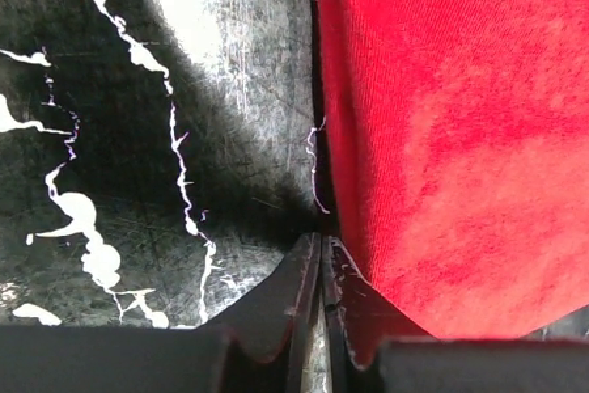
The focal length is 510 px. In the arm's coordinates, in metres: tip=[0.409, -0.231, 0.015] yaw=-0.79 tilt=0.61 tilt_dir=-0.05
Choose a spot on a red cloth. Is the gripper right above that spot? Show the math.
Red cloth: pixel (532, 20)
Spot straight below the gripper: (310, 242)
Offset right in the image ~ 0.046 m
Offset up in the image ~ 0.065 m
Image right, in the arm's axes = (cos(yaw), sin(yaw)) = (cos(-0.79), sin(-0.79)) = (0.704, -0.710)
Image up, in the arm's axes = (-sin(yaw), cos(yaw)) = (0.710, 0.704)
Move = offset right * image right + offset up * image up = 0.046 * (0.704, -0.710) + 0.065 * (0.710, 0.704) = (0.079, 0.013) m
New position = tip + move = (0.409, -0.231) + (0.079, 0.013) = (0.488, -0.218) m
Length of the move = sqrt(0.079**2 + 0.013**2) = 0.080 m
Lined up (within 0.02 m)? 0.080 >= 0.02, so no
